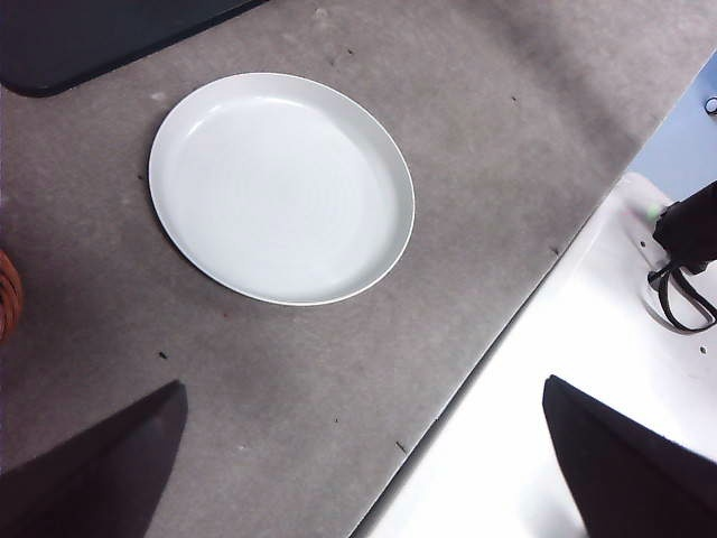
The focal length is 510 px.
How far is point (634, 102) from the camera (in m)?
0.564
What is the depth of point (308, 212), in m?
0.371
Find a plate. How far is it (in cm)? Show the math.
Pixel: (281, 185)
Opposite edges: (149, 189), (412, 189)
Size in the image = 412 − 149 = 263 px
True size ≈ 18.8 cm
Distance from the camera = focal length × true size ÷ size in the image = 510 × 18.8 ÷ 263 = 36.5 cm
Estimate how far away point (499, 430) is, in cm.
35.7
